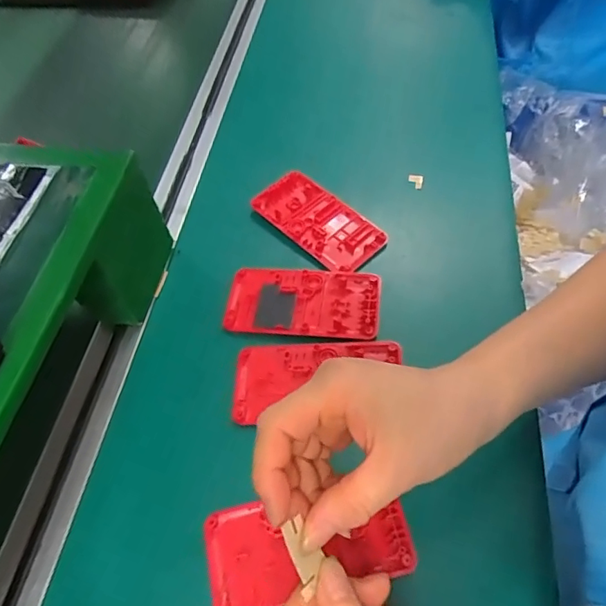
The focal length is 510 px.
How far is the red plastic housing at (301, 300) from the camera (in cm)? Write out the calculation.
Endpoints: (227, 300), (379, 308)
Physical size ≈ 12.4 cm
Size in pixels = √((379 - 227)² + (308 - 300)²) = 152 px
Depth = focal length · physical size / size in pixels = 510 · 12.4 / 152 = 41.6 cm
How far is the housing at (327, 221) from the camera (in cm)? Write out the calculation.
Endpoints: (270, 184), (368, 260)
Physical size ≈ 11.3 cm
Size in pixels = √((368 - 270)² + (260 - 184)²) = 124 px
Depth = focal length · physical size / size in pixels = 510 · 11.3 / 124 = 46.5 cm
